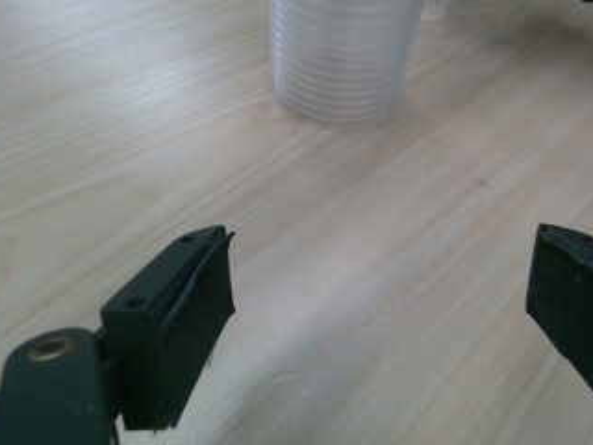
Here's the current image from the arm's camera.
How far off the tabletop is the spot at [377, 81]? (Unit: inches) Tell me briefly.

Its height is 1.1 inches.

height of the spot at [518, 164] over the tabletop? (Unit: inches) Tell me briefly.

Its height is 0.0 inches.

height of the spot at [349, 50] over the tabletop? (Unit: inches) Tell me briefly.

Its height is 1.7 inches.

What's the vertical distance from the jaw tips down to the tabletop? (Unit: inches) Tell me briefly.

I'd estimate 1.8 inches.

